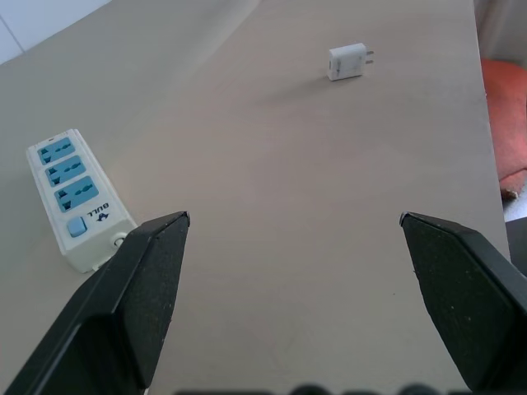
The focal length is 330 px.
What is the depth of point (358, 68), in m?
0.423
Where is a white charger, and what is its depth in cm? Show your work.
Pixel: (348, 59)
Opposite edges: (347, 46), (352, 77)
Size in pixels = sqrt((352 - 347)^2 + (77 - 46)^2) = 31 px
Physical size: about 3.9 cm
Depth = focal length * physical size / size in pixels = 330 * 3.9 / 31 = 41.5 cm
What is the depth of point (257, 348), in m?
0.224
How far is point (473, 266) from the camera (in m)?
0.068
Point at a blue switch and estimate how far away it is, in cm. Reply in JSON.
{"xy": [76, 224], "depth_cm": 26.3}
